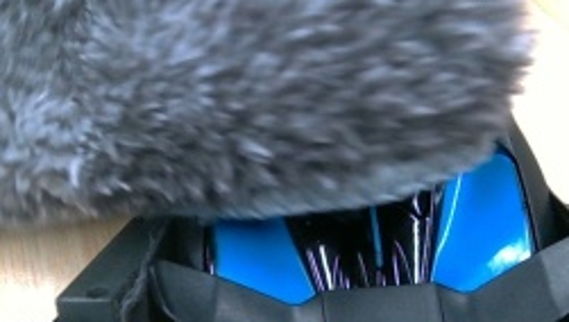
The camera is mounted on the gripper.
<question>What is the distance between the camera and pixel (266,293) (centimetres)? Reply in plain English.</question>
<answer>In this image, the depth of pixel (266,293) is roughly 7.0 cm.</answer>
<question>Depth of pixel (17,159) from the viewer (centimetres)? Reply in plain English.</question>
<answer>The estimated depth of pixel (17,159) from the camera is 9.2 cm.</answer>
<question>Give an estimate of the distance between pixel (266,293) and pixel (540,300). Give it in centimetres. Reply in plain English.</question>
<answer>Pixel (266,293) and pixel (540,300) are 3.8 cm apart.</answer>
